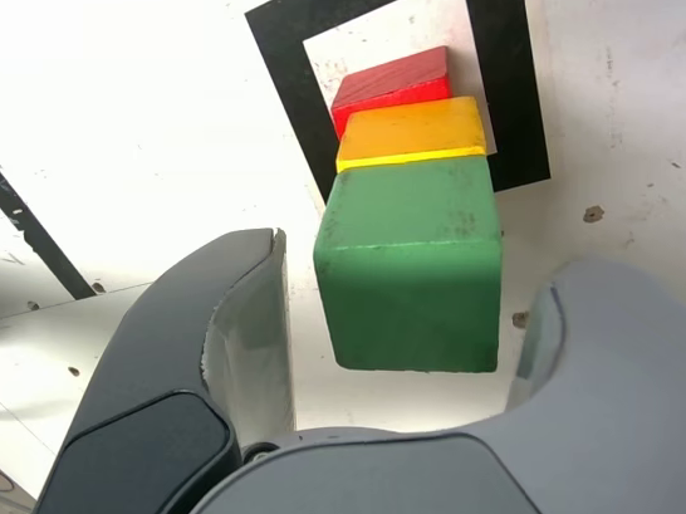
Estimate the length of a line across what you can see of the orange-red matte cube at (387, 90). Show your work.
Physical size ≈ 4.1 cm
Edge pixels: (331, 111), (447, 68)
Size in the image = √((447 − 331)² + (111 − 68)²) = 124 px
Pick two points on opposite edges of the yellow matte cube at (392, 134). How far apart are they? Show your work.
Physical size ≈ 4.0 cm
Edge pixels: (341, 140), (481, 125)
Size in the image = √((481 − 341)² + (140 − 125)²) = 141 px
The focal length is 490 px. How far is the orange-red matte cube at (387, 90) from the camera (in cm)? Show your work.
Depth = focal length × physical size / size in the image = 490 × 4.1 / 124 = 16.2 cm
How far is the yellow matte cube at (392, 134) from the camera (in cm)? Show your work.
Depth = focal length × physical size / size in the image = 490 × 4.0 / 141 = 13.9 cm
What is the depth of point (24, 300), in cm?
34.4
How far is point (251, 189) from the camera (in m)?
0.244
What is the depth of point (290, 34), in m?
0.196
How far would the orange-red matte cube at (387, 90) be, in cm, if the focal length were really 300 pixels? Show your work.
Depth = focal length × physical size / size in the image = 300 × 4.1 / 124 = 9.9 cm
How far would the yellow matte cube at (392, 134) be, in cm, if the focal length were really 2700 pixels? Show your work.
Depth = focal length × physical size / size in the image = 2700 × 4.0 / 141 = 76.6 cm
